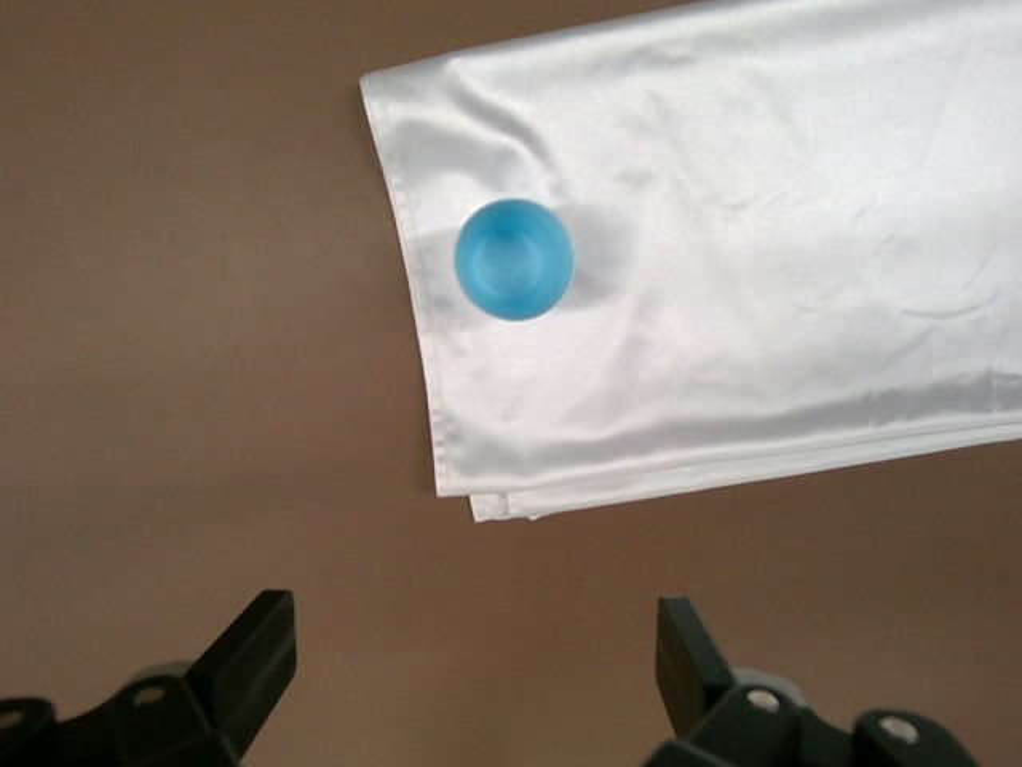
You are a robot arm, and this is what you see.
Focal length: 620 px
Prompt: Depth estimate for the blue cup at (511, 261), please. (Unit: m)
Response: 0.377 m.

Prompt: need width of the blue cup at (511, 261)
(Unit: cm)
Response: 7.5 cm.

